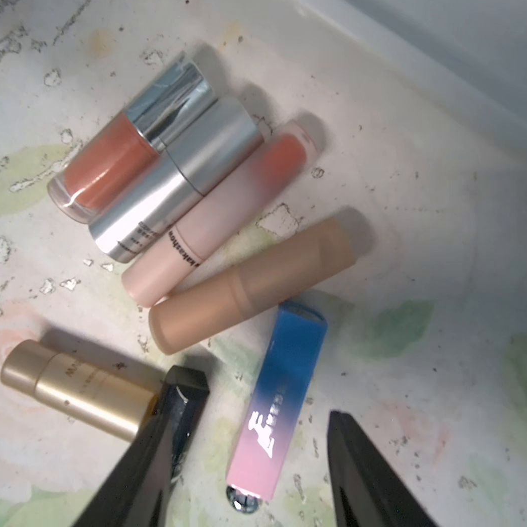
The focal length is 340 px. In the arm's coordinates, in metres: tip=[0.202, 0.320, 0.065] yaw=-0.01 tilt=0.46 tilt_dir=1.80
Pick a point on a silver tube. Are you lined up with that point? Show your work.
Silver tube: pixel (176, 179)
Spot straight below the gripper: (253, 376)
Error right in the image ~ -0.030 m
Error up in the image ~ 0.070 m
Image right, in the arm's axes = (cos(yaw), sin(yaw)) = (cos(-0.01), sin(-0.01)) = (1.000, -0.010)
Image up, in the arm's axes = (-sin(yaw), cos(yaw)) = (0.010, 1.000)
Move = error right * image right + error up * image up = -0.030 * (1.000, -0.010) + 0.070 * (0.010, 1.000) = (-0.029, 0.070) m
New position = tip + move = (0.202, 0.320) + (-0.029, 0.070) = (0.173, 0.390) m
Length of the move = sqrt((-0.029)**2 + 0.070**2) = 0.076 m
Lined up (within 0.02 m)? 0.076 >= 0.02, so no
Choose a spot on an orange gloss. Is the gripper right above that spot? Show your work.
Orange gloss: pixel (130, 152)
Spot straight below the gripper: (253, 376)
Error right in the image ~ -0.049 m
Error up in the image ~ 0.080 m
Image right, in the arm's axes = (cos(yaw), sin(yaw)) = (cos(-0.01), sin(-0.01)) = (1.000, -0.010)
Image up, in the arm's axes = (-sin(yaw), cos(yaw)) = (0.010, 1.000)
Move = error right * image right + error up * image up = -0.049 * (1.000, -0.010) + 0.080 * (0.010, 1.000) = (-0.048, 0.080) m
New position = tip + move = (0.202, 0.320) + (-0.048, 0.080) = (0.154, 0.400) m
Length of the move = sqrt((-0.048)**2 + 0.080**2) = 0.093 m
Lined up (within 0.02 m)? 0.093 >= 0.02, so no
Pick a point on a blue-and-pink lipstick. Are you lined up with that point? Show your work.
Blue-and-pink lipstick: pixel (282, 393)
Spot straight below the gripper: (253, 376)
Error right in the image ~ 0.011 m
Error up in the image ~ -0.006 m
Image right, in the arm's axes = (cos(yaw), sin(yaw)) = (cos(-0.01), sin(-0.01)) = (1.000, -0.010)
Image up, in the arm's axes = (-sin(yaw), cos(yaw)) = (0.010, 1.000)
Move = error right * image right + error up * image up = 0.011 * (1.000, -0.010) + (-0.006) * (0.010, 1.000) = (0.011, -0.006) m
New position = tip + move = (0.202, 0.320) + (0.011, -0.006) = (0.213, 0.314) m
Length of the move = sqrt(0.011**2 + (-0.006)**2) = 0.013 m
Lined up (within 0.02 m)? 0.013 < 0.02, so yes
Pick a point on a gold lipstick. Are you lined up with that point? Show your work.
Gold lipstick: pixel (77, 388)
Spot straight below the gripper: (253, 376)
Error right in the image ~ -0.074 m
Error up in the image ~ -0.010 m
Image right, in the arm's axes = (cos(yaw), sin(yaw)) = (cos(-0.01), sin(-0.01)) = (1.000, -0.010)
Image up, in the arm's axes = (-sin(yaw), cos(yaw)) = (0.010, 1.000)
Move = error right * image right + error up * image up = -0.074 * (1.000, -0.010) + (-0.010) * (0.010, 1.000) = (-0.074, -0.009) m
New position = tip + move = (0.202, 0.320) + (-0.074, -0.009) = (0.128, 0.311) m
Length of the move = sqrt((-0.074)**2 + (-0.009)**2) = 0.075 m
Lined up (within 0.02 m)? 0.075 >= 0.02, so no
